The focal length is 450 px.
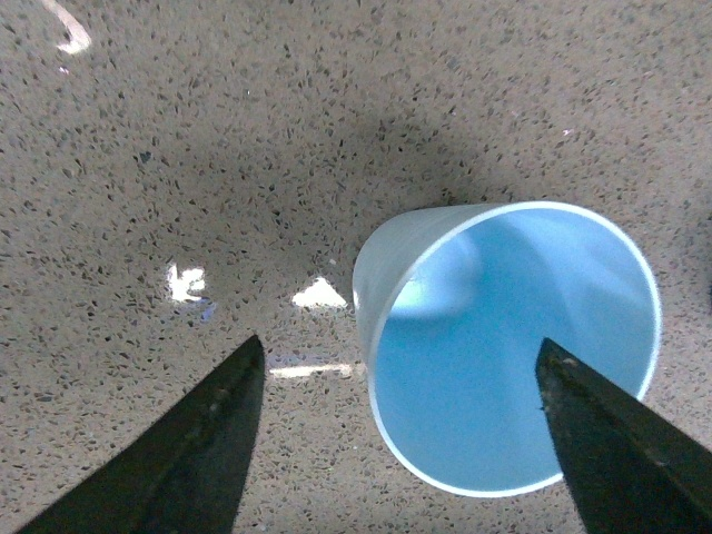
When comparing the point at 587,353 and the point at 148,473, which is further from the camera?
the point at 587,353

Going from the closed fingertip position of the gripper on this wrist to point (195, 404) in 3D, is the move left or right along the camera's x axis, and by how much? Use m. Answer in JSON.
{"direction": "left", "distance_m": 0.038}

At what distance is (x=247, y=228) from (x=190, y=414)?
0.352 feet

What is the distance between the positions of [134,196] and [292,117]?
0.213 feet

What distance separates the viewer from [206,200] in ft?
0.547

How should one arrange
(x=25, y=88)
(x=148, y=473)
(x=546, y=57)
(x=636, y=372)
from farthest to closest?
1. (x=546, y=57)
2. (x=25, y=88)
3. (x=636, y=372)
4. (x=148, y=473)

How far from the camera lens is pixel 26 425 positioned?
171 mm

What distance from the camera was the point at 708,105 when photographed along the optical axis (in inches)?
7.87

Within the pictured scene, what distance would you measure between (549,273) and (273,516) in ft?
0.525

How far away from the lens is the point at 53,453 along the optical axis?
176 millimetres

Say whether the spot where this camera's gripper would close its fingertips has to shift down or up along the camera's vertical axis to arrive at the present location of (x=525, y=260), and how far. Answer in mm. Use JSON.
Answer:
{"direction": "up", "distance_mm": 23}

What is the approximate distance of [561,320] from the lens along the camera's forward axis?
13.9 centimetres

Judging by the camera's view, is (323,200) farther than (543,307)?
Yes

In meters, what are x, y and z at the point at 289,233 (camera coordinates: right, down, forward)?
(-0.026, -0.016, 0.175)

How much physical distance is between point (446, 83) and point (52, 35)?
0.459ft

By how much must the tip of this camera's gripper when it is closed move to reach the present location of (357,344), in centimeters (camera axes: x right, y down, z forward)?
(-0.9, 1.2, 8.9)

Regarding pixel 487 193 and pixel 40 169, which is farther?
pixel 487 193

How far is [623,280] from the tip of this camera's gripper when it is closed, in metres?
0.062

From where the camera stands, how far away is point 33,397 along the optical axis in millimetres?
169

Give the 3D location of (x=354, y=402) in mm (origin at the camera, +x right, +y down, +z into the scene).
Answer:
(0, 57, 197)

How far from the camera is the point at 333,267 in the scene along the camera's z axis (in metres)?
0.181

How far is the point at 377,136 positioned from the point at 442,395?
0.329 ft

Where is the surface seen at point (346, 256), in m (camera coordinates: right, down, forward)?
(-0.004, -0.007, 0.181)

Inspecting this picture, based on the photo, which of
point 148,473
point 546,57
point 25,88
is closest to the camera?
point 148,473

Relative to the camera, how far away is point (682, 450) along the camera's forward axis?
67 mm

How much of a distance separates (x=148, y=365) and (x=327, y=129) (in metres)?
0.116

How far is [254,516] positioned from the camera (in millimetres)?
199
